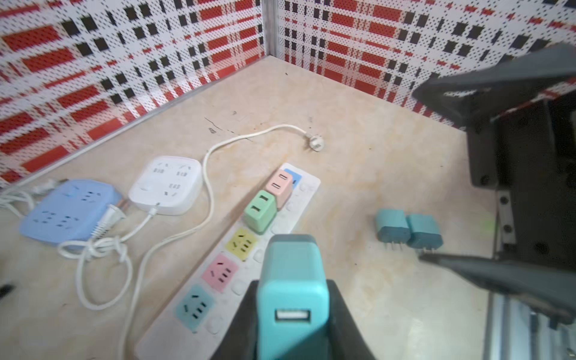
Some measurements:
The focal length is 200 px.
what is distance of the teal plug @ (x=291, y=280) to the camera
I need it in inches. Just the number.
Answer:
3
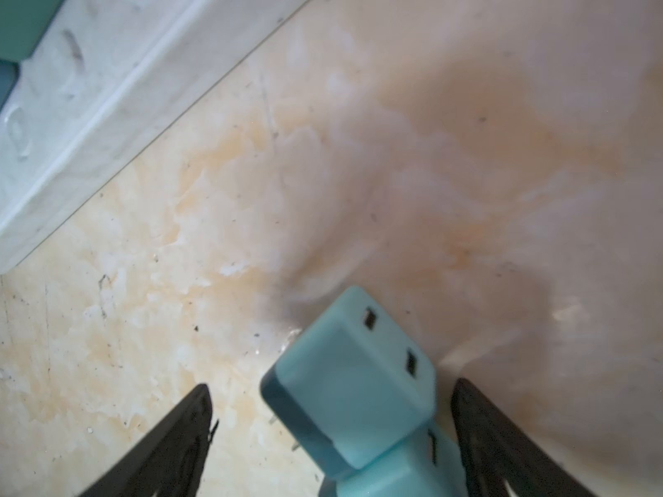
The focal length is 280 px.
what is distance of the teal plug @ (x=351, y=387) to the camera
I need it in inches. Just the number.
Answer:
3
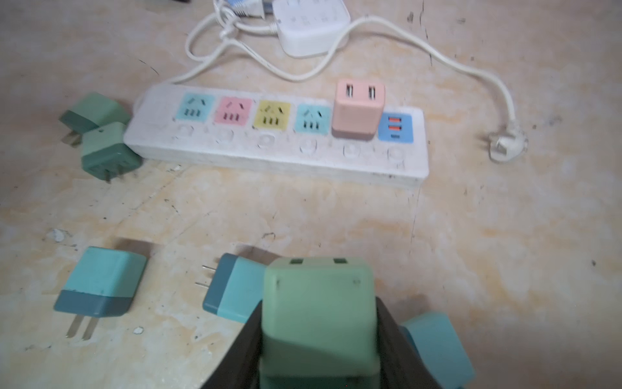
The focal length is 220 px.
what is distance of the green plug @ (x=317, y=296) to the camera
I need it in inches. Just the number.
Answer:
3
